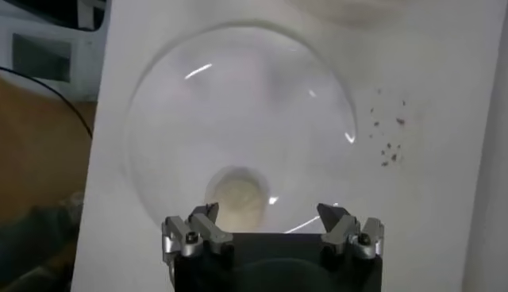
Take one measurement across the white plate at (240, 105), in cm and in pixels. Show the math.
Actual size ≈ 31.2 cm
Edges: (127, 120), (355, 136)
Size in the image = √((355 − 127)² + (136 − 120)²) = 229 px
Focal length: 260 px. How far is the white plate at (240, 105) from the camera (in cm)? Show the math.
Distance from the camera = focal length × actual size / size in the image = 260 × 31.2 / 229 = 35.4 cm
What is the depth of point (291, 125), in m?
0.380
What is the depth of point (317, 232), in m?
0.391
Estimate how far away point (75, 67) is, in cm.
82.9
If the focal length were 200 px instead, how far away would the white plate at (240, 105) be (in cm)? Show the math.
Distance from the camera = focal length × actual size / size in the image = 200 × 31.2 / 229 = 27.2 cm
